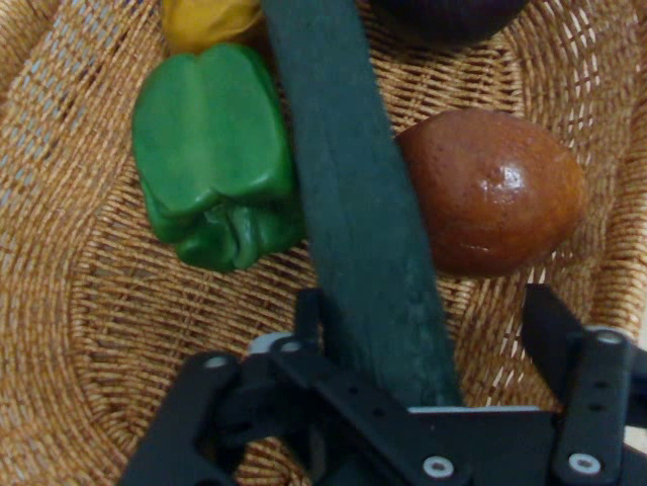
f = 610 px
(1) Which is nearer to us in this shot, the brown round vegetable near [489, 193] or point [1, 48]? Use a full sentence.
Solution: The nearer to the camera, of the brown round vegetable near [489, 193] and point [1, 48], is the brown round vegetable near [489, 193].
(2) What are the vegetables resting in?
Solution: They are resting in a woven wicker basket.
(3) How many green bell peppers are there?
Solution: Just one.
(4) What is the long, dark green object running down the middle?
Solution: It looks like a cucumber.
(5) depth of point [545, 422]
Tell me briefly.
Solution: Point [545, 422] lies at roughly 11.4cm from the camera.
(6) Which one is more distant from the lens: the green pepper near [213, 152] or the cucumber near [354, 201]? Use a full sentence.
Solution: Between the green pepper near [213, 152] and the cucumber near [354, 201], the more distant from the lens is the green pepper.
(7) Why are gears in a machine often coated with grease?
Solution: Grease reduces friction and wear between the gear teeth.
